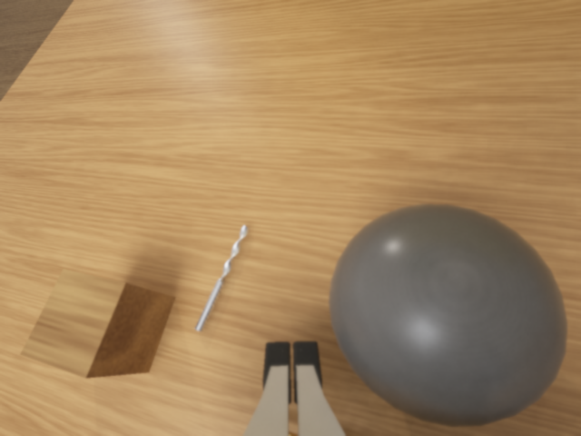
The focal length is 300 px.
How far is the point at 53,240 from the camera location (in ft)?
0.65

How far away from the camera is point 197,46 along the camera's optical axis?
0.25 metres

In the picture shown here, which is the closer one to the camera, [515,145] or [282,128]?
[515,145]

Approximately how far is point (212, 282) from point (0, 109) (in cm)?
29.6

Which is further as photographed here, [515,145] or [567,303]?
[515,145]

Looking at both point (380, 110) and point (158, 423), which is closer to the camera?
point (158, 423)

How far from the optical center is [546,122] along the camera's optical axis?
0.15 metres

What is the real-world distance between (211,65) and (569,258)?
24.8 centimetres

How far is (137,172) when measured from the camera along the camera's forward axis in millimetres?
204

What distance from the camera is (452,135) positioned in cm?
15.9

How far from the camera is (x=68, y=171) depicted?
0.22 meters

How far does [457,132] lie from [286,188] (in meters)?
0.10

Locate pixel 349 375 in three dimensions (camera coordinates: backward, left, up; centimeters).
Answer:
(-12.5, -2.5, -6.6)

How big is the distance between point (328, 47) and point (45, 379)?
26.2cm

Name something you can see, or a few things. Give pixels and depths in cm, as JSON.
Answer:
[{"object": "cube", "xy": [99, 327], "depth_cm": 12.0}, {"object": "ball", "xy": [448, 315], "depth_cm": 6.8}]

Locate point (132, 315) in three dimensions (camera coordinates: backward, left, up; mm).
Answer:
(-132, 70, -43)

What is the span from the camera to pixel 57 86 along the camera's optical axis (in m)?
0.27

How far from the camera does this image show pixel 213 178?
0.19m
